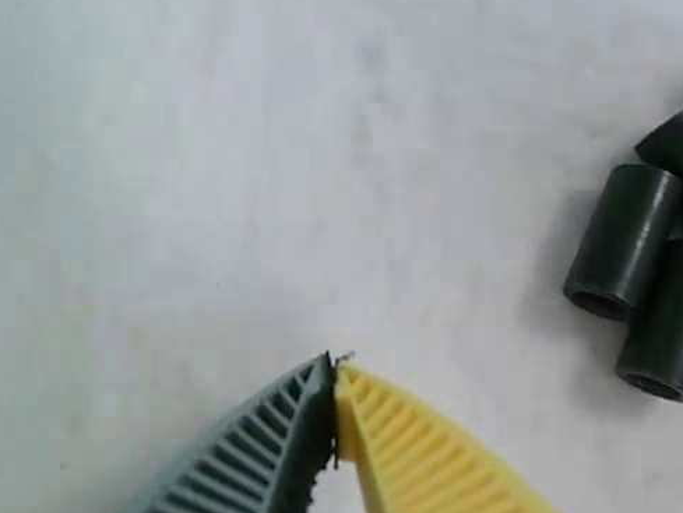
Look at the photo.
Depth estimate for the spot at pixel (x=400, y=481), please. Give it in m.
0.095 metres

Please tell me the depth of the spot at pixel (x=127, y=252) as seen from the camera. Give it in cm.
19.6 centimetres

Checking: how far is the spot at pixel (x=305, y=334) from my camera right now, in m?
0.183 metres

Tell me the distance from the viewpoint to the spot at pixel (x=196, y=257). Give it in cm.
19.3 centimetres

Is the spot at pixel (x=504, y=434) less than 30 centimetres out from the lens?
yep

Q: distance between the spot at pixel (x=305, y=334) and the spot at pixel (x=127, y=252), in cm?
6.1 centimetres

